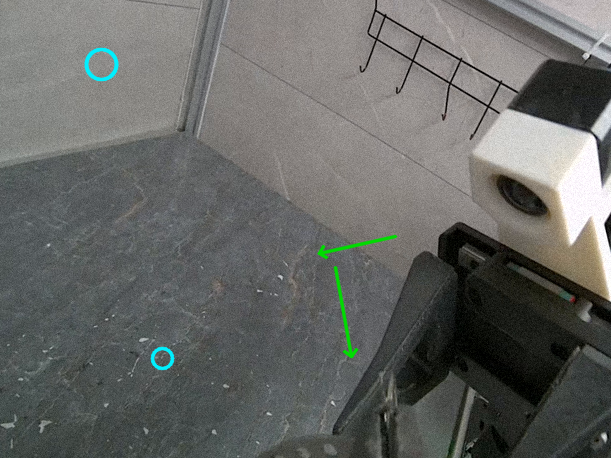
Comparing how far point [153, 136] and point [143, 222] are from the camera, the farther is point [153, 136].
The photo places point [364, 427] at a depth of 9 cm.
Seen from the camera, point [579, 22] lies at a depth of 52 cm.
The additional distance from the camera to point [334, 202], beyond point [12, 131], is 18 cm.
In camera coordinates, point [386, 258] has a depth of 84 cm.
